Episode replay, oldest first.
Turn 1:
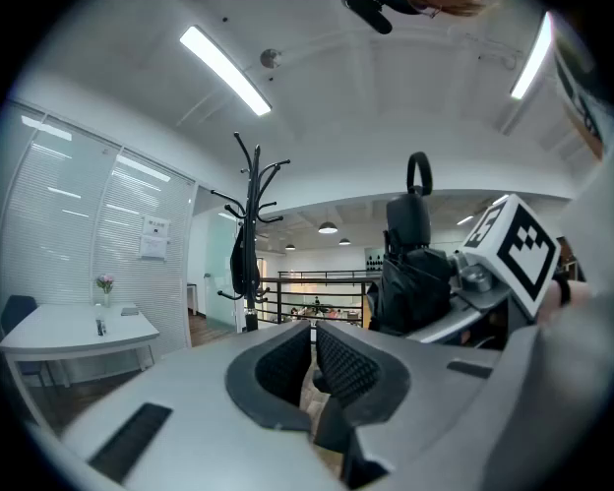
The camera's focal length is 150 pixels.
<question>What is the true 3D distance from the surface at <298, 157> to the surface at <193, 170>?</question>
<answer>roughly 1.71 m</answer>
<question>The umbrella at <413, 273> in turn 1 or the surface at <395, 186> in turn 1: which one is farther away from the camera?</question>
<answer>The surface at <395, 186> in turn 1 is the farther one.</answer>
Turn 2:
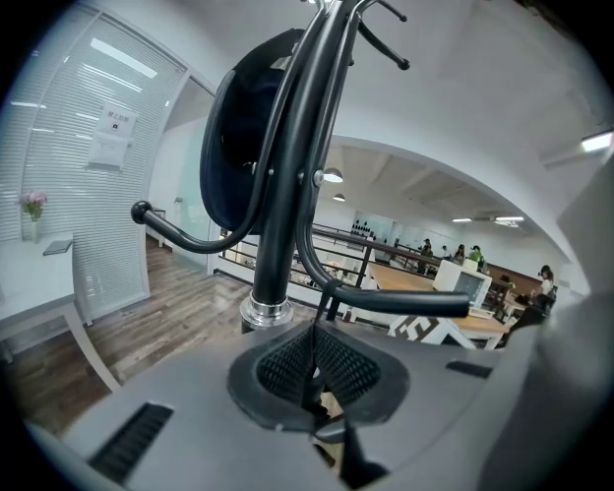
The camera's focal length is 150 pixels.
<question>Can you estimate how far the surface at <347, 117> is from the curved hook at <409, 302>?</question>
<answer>Estimated: 2.08 m.</answer>
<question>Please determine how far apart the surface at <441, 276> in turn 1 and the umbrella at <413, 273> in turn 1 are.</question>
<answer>Just about 0.03 m.</answer>
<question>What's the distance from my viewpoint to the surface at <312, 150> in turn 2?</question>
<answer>About 0.10 m from the camera.</answer>
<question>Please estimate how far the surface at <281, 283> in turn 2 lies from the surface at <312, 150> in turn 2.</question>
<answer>Straight line: 0.11 m.</answer>
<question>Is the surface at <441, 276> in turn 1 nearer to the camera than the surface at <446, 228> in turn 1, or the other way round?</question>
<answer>That's the surface at <441, 276> in turn 1.</answer>
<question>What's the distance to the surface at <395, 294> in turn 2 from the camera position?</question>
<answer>That's 0.07 m.</answer>
